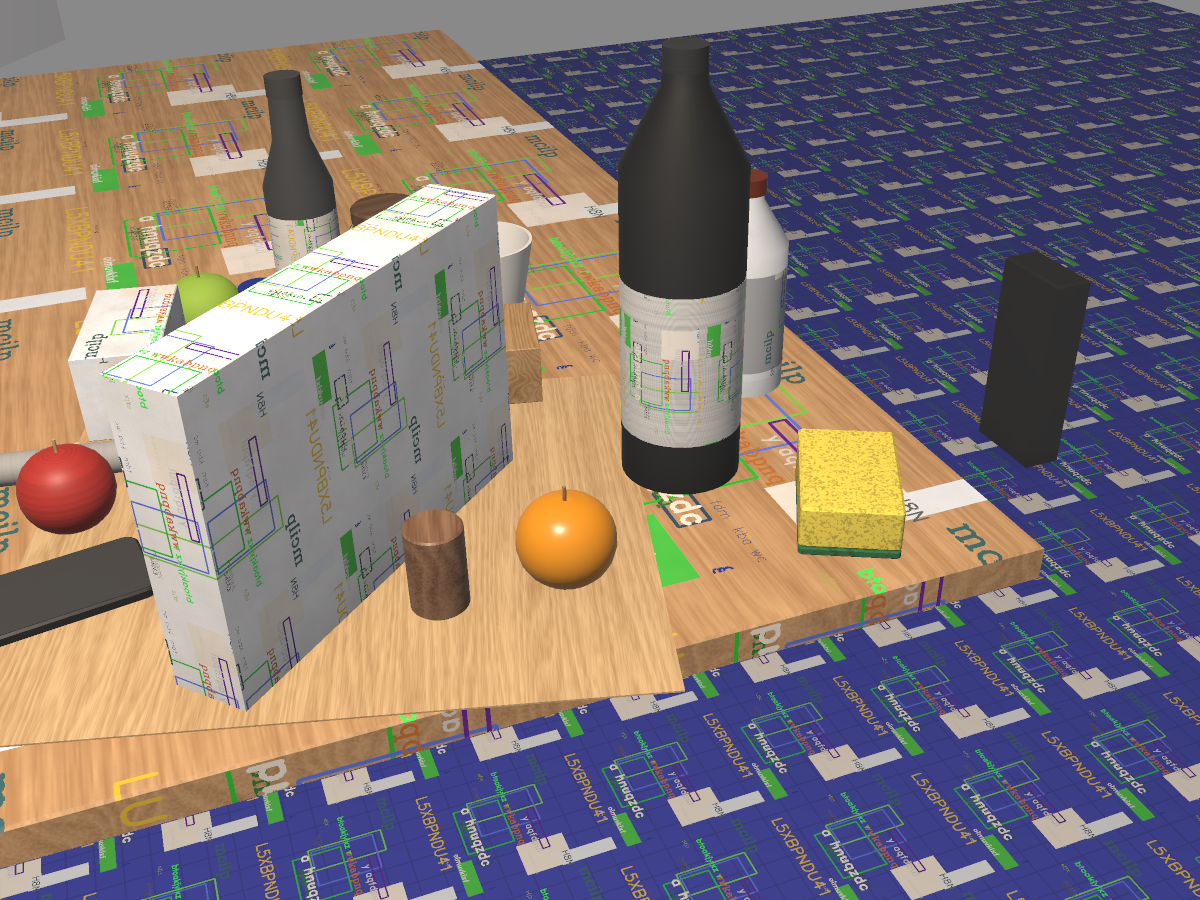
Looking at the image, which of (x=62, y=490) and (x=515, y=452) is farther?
(x=515, y=452)

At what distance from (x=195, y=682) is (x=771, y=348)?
520 mm

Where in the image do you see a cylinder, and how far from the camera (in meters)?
[436, 564], 0.798 meters

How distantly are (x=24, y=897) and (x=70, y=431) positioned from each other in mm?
1012

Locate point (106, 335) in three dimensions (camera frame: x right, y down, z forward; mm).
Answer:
(-388, -90, 1017)

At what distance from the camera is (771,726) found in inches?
78.82

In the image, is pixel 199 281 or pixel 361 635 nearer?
pixel 361 635

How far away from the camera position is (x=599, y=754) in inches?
77.12

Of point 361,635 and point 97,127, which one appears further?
point 97,127

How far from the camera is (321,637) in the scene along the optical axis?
80.5 cm

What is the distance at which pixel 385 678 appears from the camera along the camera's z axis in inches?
30.56

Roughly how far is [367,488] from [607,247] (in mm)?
592

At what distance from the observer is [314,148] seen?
1.102 meters

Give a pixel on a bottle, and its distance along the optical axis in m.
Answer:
[682,282], 0.851 m

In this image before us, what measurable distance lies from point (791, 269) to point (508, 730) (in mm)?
1854

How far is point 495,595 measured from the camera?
2.764 ft

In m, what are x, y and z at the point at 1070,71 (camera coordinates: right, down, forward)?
(1.828, -1.470, 5.027)

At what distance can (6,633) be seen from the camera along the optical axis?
80.7 cm

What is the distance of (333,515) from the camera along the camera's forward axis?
0.787m
